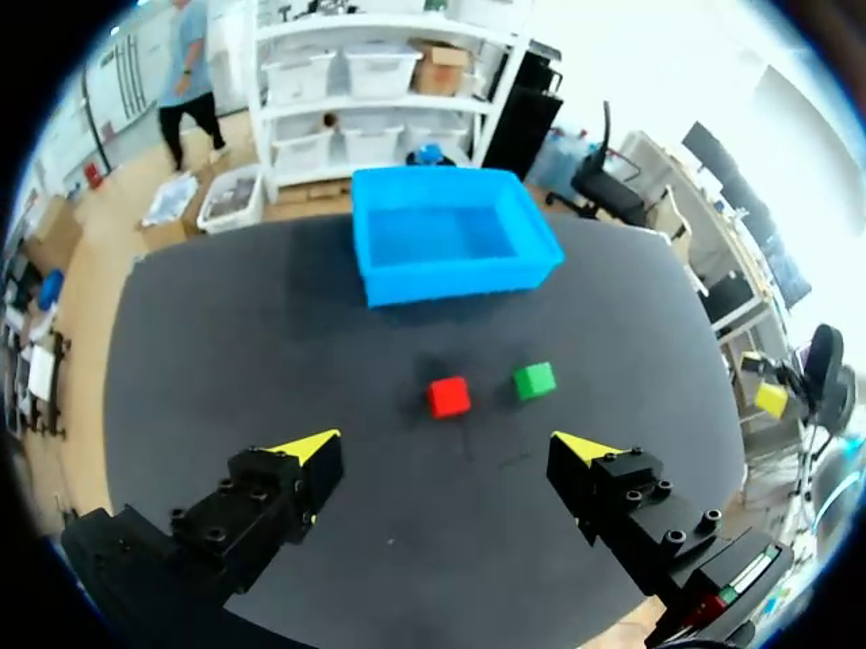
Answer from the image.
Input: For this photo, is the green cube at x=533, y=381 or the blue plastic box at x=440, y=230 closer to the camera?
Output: the green cube
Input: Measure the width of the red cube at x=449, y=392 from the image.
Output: about 36 mm
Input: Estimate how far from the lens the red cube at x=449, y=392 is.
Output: about 257 mm
